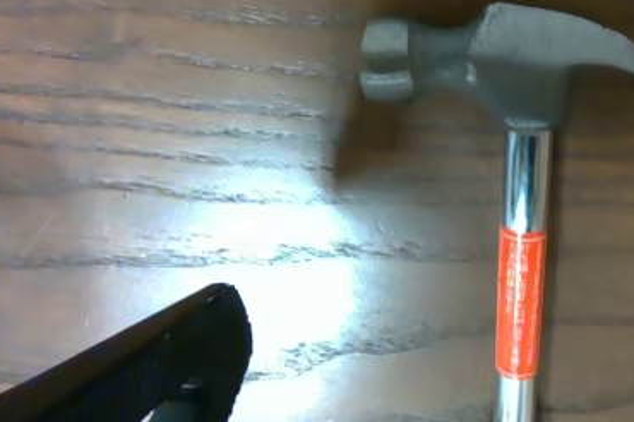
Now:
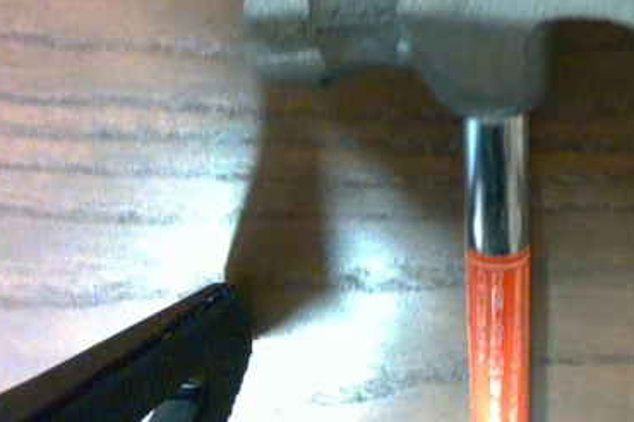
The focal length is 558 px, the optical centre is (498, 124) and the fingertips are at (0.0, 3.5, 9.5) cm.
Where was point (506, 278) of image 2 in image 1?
[530, 251]
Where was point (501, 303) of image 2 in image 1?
[525, 269]
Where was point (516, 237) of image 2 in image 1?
[539, 220]
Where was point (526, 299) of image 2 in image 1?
[543, 268]
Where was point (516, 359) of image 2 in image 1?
[534, 313]
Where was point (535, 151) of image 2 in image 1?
[556, 157]
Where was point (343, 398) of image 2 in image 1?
[390, 348]
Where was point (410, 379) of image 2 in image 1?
[445, 333]
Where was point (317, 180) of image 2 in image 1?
[385, 173]
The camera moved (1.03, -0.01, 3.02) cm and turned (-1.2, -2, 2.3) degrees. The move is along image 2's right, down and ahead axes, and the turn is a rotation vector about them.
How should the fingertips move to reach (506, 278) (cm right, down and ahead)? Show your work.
Match in image 1: (530, 251)
Lens distortion: small
With the camera's turn undone = (530, 251) rotated by (1.2, 2, -2.3) degrees = (554, 237)
Disparity in x = 554 - 506 = 48 px
Pixels from centre = 554 - 498 = 56 px
Depth = (focal length · move right - pixels from centre · move ahead) / disparity = (558 · 1.03 - 56 · 3.02) / 48 = (574.74 - 169.12) / 48 = 405.62 / 48 = 8.5 cm
Right of the camera = (x - centre x) · depth / focal length = (506 - 498) · 8.5 / 558 = 0.1 cm
Down from the camera = (y - centre y) · depth / focal length = (278 - 124) · 8.5 / 558 = 2.3 cm
From the fingertips = (right, down, depth) - fingertips = (0.1, 2.3, 8.5) - (0.0, 3.5, 9.5) = (0.1, -1.2, -1.0) cm
Would the fingertips close on that exact spot? maybe
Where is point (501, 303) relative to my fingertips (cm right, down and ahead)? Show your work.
Match in image 1: (525, 269)
Lens distortion: small
With the camera's turn undone = (525, 269) rotated by (1.2, 2, -2.3) degrees = (550, 255)
Disparity in x = 550 - 501 = 49 px
Pixels from centre = 550 - 498 = 52 px
Depth = (focal length · move right - pixels from centre · move ahead) / disparity = (558 · 1.03 - 52 · 3.02) / 49 = (574.74 - 157.04) / 49 = 417.7 / 49 = 8.5 cm
Right of the camera = (x - centre x) · depth / focal length = (501 - 498) · 8.5 / 558 = 0.0 cm
Down from the camera = (y - centre y) · depth / focal length = (303 - 124) · 8.5 / 558 = 2.7 cm
From the fingertips = (right, down, depth) - fingertips = (0.0, 2.7, 8.5) - (0.0, 3.5, 9.5) = (0.0, -0.8, -1.0) cm
Would the fingertips close on that exact spot? maybe
